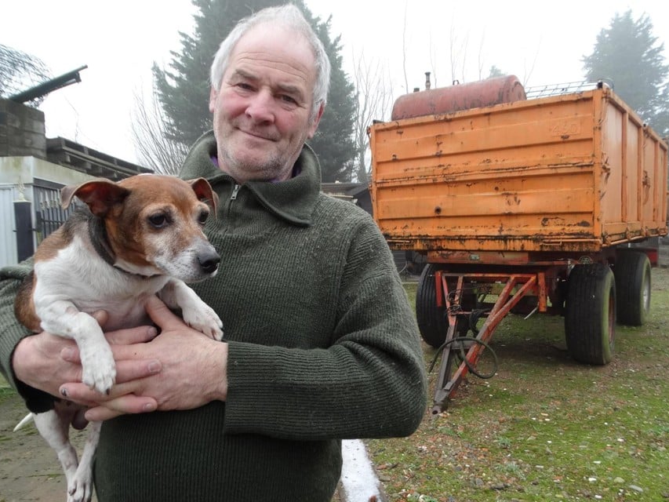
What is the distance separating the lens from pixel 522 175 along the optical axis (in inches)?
201

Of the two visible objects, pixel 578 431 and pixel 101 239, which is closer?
pixel 101 239

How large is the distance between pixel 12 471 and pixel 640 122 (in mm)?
7555

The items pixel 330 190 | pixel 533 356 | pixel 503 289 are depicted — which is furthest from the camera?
pixel 330 190

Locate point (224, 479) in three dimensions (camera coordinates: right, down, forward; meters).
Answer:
(-0.31, 0.64, 1.41)

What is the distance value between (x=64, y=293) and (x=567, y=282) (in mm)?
5514

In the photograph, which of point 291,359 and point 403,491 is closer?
point 291,359

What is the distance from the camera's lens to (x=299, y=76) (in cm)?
184

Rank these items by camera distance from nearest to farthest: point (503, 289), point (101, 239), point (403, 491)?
point (101, 239), point (403, 491), point (503, 289)

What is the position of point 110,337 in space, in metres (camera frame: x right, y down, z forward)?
(-0.71, 0.27, 1.59)

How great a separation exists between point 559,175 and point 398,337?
407 cm

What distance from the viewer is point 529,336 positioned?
710 centimetres

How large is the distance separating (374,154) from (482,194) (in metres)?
1.39

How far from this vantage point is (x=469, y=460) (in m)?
3.62

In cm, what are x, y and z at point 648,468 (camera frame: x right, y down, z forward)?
(208, 144, 337)

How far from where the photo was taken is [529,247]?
5.03 meters

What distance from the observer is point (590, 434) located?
3920 millimetres

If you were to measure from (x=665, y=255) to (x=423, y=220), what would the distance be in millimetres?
14043

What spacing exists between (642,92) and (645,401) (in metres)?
39.1

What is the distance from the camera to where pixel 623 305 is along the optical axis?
747cm

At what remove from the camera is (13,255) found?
5609mm

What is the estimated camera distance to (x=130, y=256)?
5.55 ft
